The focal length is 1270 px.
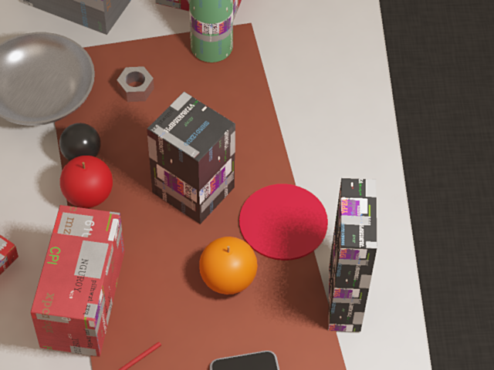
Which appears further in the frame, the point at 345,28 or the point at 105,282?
the point at 345,28

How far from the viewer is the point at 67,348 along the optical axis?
1.367 m

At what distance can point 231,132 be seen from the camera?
1.395 m

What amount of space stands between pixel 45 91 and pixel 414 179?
111.1cm

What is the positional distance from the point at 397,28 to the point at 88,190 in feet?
4.680

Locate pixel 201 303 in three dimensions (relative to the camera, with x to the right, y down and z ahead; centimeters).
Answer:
(-5.1, 13.1, 141.0)

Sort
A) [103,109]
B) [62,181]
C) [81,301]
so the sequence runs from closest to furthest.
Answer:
[81,301] → [62,181] → [103,109]

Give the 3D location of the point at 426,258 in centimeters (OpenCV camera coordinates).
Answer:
(34.0, 14.0, 240.8)

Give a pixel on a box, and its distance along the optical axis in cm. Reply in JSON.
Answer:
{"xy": [79, 280], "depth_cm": 132.8}

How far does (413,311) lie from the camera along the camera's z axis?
1412 mm

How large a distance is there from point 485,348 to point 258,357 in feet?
3.398

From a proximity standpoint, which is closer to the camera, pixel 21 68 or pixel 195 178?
pixel 195 178

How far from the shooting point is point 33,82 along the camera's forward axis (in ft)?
5.165

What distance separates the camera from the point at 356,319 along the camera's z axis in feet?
4.491

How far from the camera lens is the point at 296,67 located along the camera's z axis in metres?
1.603

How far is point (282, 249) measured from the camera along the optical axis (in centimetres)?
144.6

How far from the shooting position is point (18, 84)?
1.572 metres

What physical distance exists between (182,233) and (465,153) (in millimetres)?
1205
